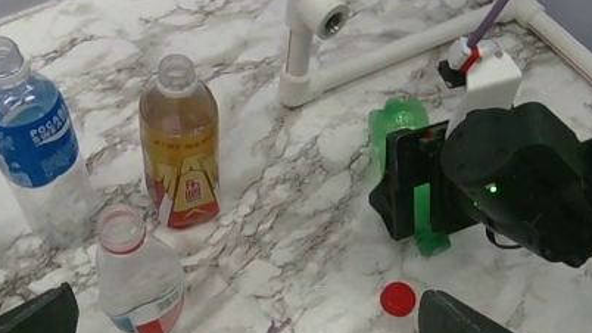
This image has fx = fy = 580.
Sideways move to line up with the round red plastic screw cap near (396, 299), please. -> Right: 12.3 centimeters
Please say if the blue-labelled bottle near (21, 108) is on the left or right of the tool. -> Left
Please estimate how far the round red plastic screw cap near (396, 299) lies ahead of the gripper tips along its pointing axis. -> Approximately 21.6 centimeters
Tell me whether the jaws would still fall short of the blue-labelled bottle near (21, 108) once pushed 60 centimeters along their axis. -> Nope
